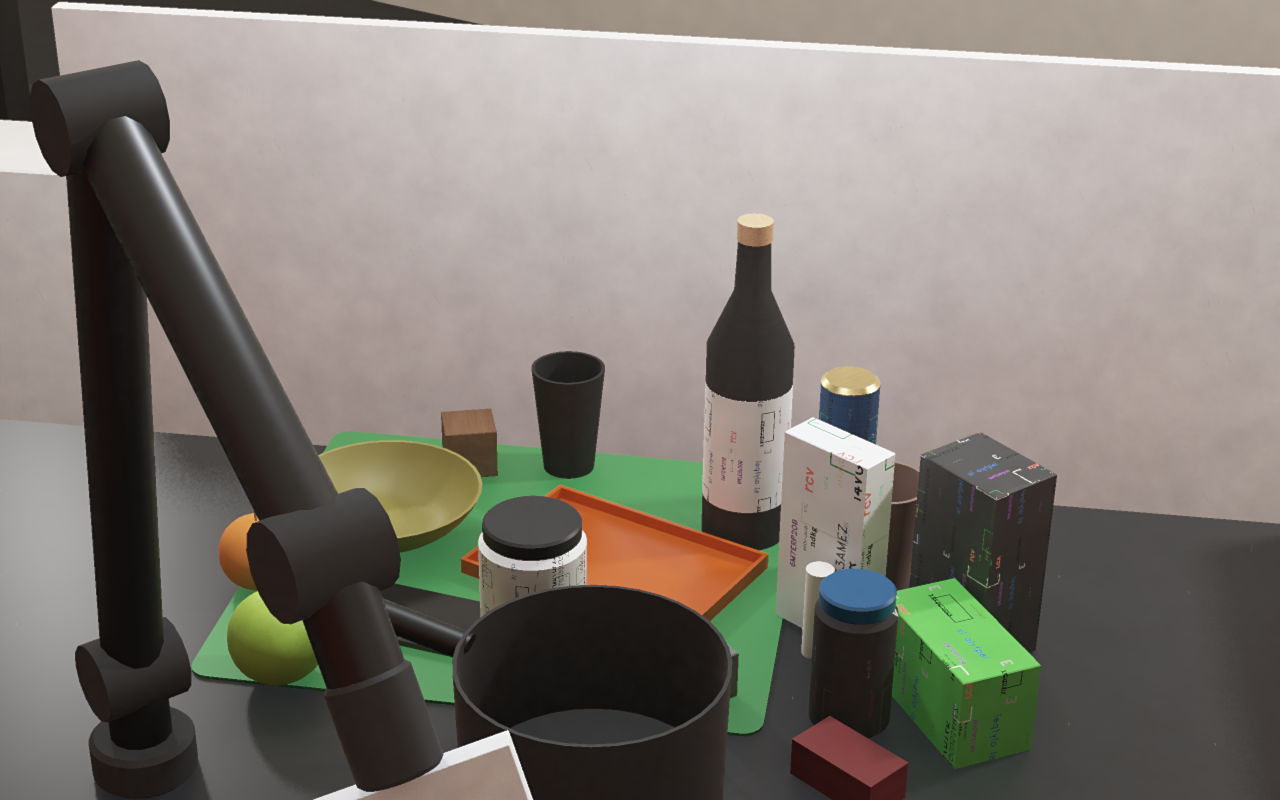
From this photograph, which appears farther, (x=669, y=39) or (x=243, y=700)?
(x=669, y=39)

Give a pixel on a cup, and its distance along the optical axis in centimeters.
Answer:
(568, 410), 185.9 centimeters

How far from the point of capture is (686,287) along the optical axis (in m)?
2.17

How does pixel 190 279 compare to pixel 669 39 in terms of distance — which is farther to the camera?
pixel 669 39

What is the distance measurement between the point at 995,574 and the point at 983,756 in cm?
14.7

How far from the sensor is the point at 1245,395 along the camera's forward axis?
2130 millimetres

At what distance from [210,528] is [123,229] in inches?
26.87

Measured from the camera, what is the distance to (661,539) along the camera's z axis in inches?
70.87

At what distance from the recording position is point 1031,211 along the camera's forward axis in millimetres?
2071

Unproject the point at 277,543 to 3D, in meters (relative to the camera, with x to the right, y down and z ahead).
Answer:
(-0.194, 0.077, 1.078)

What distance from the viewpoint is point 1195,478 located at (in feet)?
7.16

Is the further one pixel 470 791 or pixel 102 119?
pixel 102 119

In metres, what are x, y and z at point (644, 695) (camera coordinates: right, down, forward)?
(0.003, 0.228, 1.559)

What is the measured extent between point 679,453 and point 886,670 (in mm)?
764

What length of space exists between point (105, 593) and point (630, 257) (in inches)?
34.83

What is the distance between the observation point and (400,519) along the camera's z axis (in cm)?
182.4

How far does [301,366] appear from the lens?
228.1 centimetres

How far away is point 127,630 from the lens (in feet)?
4.66
